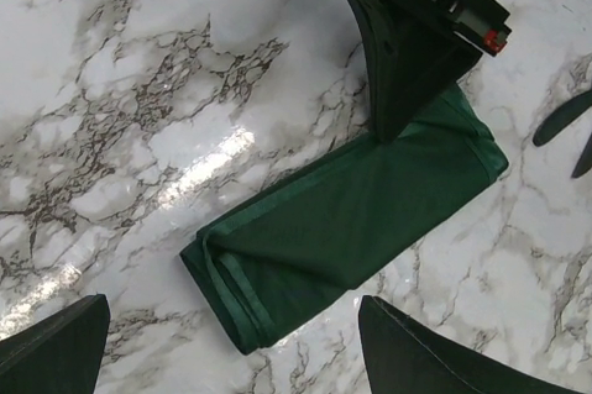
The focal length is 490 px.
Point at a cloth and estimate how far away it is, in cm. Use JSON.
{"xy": [272, 262], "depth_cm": 29.3}
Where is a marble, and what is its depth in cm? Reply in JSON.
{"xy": [67, 104], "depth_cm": 28.8}
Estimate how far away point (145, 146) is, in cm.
30.1
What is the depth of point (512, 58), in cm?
40.7
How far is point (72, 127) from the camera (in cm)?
28.8
